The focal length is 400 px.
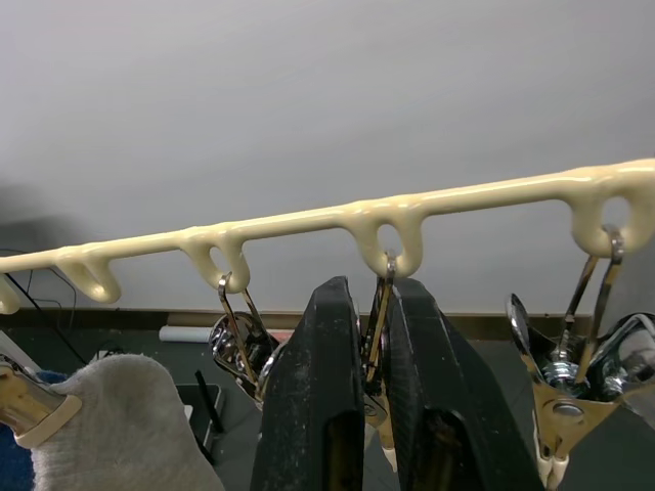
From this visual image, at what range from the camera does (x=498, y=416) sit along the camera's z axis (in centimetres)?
6.2

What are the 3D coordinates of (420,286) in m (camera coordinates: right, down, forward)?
(0.020, 0.010, 0.087)

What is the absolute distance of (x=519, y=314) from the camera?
0.092 m

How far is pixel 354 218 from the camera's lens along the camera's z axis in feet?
0.300

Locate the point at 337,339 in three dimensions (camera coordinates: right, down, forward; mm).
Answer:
(2, 18, 72)

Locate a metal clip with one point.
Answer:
[381, 308]

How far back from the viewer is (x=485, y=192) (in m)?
0.086

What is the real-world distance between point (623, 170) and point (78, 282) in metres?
0.146

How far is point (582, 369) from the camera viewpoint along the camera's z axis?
9.0 centimetres

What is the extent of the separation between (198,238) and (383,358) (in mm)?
55

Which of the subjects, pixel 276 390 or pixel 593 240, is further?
pixel 593 240

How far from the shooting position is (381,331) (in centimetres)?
9.4

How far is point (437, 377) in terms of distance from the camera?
64 mm

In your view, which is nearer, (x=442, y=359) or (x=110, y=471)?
(x=442, y=359)

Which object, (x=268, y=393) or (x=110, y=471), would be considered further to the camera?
(x=110, y=471)

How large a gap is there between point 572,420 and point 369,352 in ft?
0.221

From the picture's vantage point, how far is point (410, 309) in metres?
0.080
